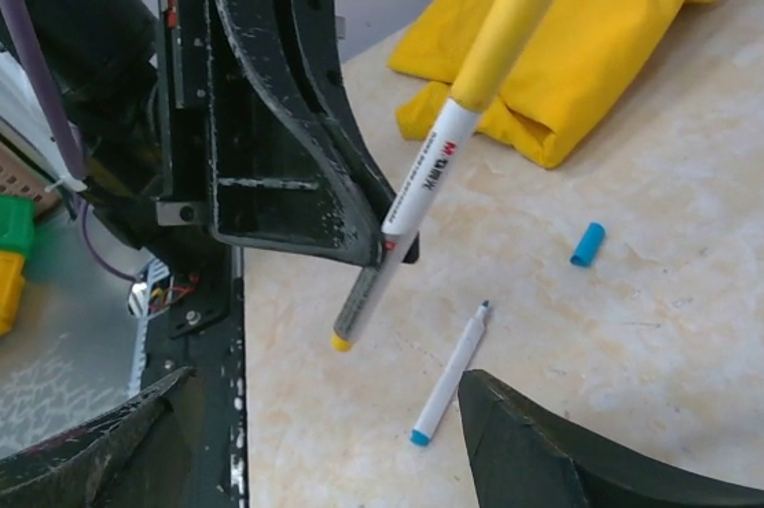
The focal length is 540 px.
To center on the pen at pixel (445, 390), the arm must translate right.
Along the camera's viewing axis, the pen at pixel (445, 390) is 35.1cm out.
